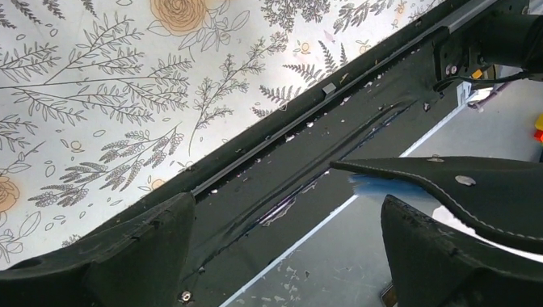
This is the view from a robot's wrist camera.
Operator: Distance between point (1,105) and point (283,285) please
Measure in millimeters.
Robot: That's roughly 317 millimeters.
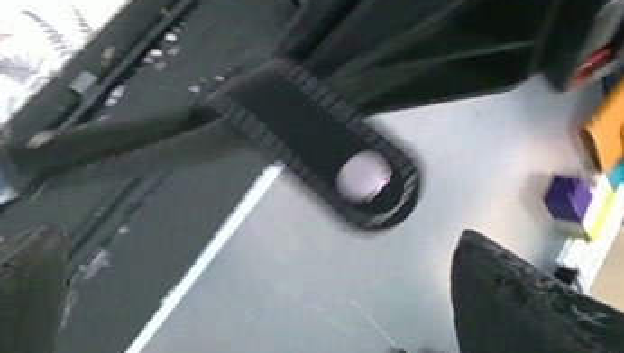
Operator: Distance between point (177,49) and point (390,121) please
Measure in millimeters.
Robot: That's roughly 211 millimeters.
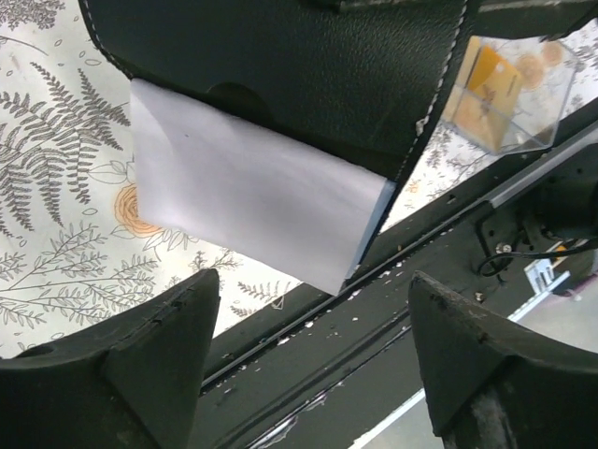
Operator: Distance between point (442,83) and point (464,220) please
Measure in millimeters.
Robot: That's roughly 324 millimeters.
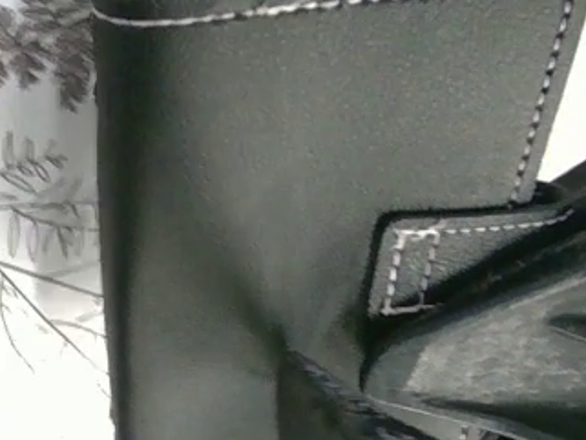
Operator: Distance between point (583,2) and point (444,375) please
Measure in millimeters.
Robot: That's roughly 66 millimeters.
